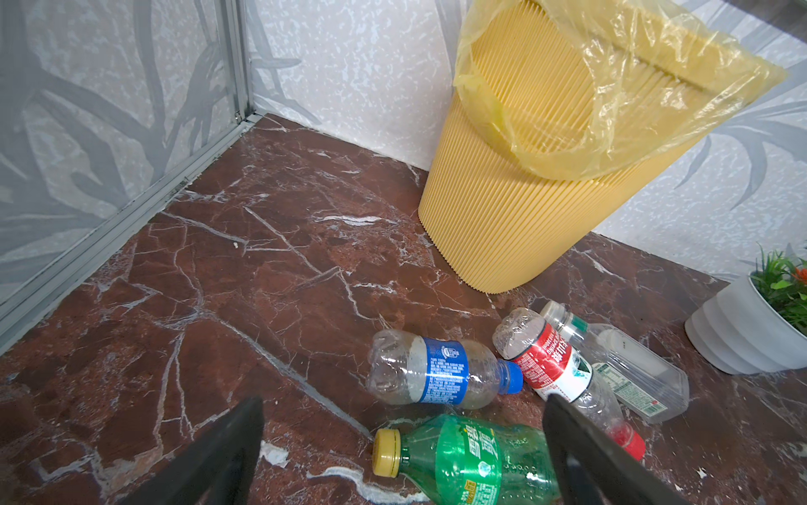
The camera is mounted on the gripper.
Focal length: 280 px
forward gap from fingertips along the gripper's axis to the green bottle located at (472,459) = 6.5 centimetres
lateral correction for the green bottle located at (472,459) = right
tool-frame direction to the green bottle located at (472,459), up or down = down
